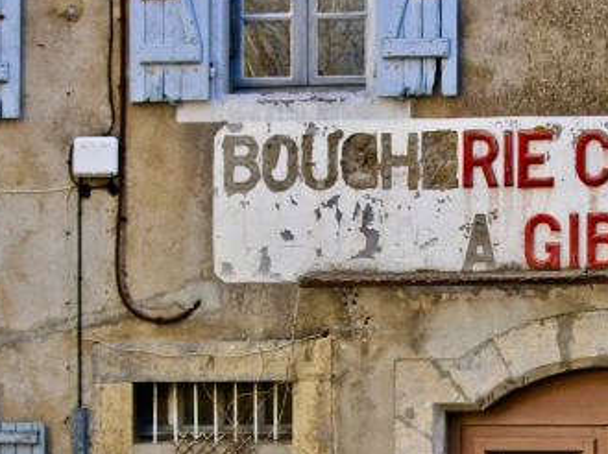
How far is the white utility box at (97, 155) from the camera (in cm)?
1313.3
